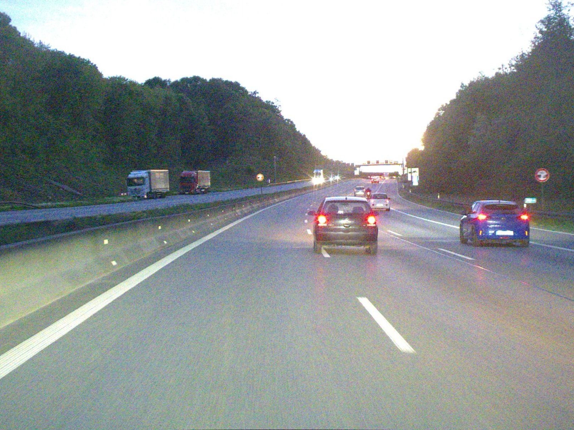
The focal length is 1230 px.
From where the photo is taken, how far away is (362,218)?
2923 cm

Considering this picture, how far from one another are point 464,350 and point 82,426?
5241 mm

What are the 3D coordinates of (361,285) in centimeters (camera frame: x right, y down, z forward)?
(125, 117, 2069)

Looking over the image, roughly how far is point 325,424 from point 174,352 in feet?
12.7

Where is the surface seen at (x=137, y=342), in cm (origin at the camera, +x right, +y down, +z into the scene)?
(-153, 129, 1251)

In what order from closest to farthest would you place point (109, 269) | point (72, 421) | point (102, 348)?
point (72, 421) < point (102, 348) < point (109, 269)

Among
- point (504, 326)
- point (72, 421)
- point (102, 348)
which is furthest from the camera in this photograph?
point (504, 326)

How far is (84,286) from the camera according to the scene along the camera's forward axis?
18.3 meters

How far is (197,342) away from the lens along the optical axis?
12593mm

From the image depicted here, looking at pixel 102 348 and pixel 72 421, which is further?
pixel 102 348

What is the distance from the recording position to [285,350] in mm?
12072

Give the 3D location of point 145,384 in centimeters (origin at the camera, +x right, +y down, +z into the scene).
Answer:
(-113, 135, 984)

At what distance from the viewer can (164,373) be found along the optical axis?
10486mm

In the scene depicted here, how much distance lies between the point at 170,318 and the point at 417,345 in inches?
141

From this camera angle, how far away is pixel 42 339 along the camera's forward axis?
12537 millimetres

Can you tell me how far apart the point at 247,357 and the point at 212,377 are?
139cm

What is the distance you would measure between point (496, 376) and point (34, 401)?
3.98 m

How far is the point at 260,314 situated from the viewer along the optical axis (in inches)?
619

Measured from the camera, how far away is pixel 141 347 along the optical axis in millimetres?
12307

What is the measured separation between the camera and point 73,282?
17746mm

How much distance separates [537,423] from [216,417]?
7.14ft

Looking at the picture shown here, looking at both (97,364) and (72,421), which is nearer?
(72,421)

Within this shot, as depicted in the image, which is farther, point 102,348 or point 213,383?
point 102,348
